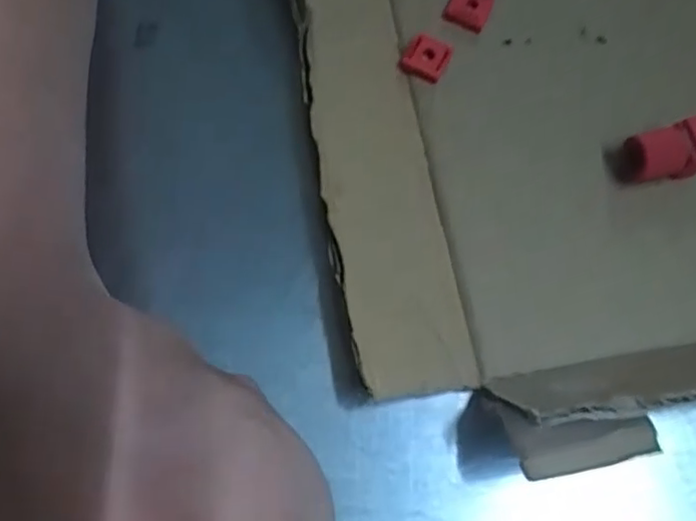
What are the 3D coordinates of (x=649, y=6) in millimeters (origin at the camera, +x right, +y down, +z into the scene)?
(105, -89, 224)

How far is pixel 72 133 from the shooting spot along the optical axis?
0.609 ft

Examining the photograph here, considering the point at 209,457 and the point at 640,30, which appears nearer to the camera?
the point at 209,457

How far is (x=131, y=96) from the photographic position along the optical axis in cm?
27.0

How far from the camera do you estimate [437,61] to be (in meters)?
0.20

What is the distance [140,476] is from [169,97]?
19.8 centimetres

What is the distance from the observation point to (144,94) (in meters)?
0.27

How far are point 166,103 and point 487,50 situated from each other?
13.6 centimetres

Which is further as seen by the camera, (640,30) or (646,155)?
(640,30)

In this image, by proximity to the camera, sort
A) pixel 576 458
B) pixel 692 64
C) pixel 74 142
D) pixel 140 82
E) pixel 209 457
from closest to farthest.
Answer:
pixel 209 457
pixel 576 458
pixel 74 142
pixel 692 64
pixel 140 82

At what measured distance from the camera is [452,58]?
204 mm

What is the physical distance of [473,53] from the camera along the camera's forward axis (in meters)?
0.21

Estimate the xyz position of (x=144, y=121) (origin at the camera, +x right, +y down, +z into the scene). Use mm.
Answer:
(-90, -62, 287)

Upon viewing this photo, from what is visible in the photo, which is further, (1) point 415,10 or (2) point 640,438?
(1) point 415,10

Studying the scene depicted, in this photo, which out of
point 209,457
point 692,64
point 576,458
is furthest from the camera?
point 692,64

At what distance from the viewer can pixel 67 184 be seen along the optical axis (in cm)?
18.8

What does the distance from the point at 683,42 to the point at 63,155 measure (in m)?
0.21

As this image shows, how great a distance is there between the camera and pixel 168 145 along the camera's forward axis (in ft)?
0.99

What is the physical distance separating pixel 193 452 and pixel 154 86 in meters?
0.19

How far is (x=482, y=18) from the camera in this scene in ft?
0.69

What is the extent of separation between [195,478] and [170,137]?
222mm

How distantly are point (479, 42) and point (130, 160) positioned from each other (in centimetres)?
18.6

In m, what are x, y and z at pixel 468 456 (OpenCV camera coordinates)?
(0.034, 0.056, 0.183)
